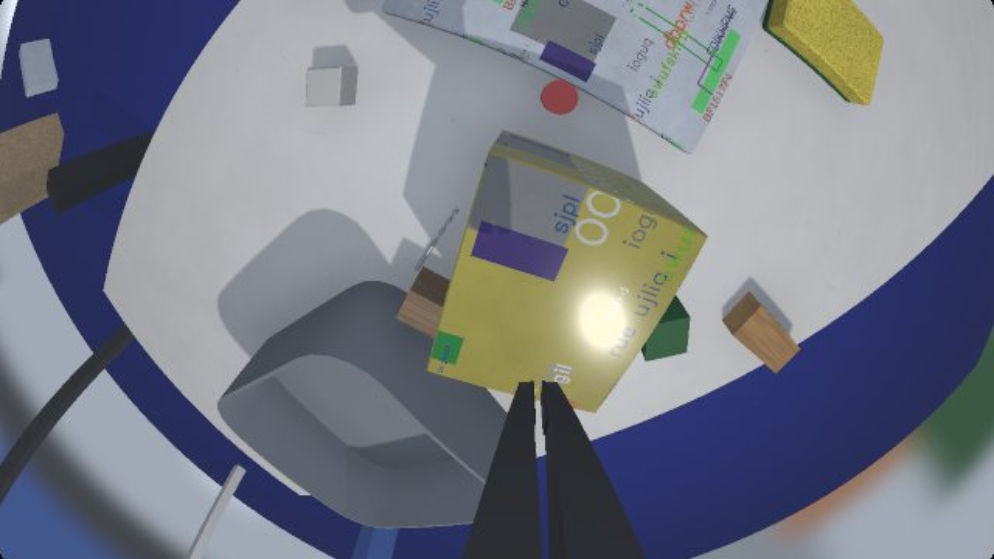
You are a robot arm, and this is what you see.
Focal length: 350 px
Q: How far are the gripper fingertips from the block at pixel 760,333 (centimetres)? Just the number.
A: 24.8
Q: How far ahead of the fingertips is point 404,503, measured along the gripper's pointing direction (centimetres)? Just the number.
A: 7.5
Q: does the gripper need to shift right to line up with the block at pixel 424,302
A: No
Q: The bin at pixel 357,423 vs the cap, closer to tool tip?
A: cap
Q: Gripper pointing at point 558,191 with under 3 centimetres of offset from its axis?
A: No
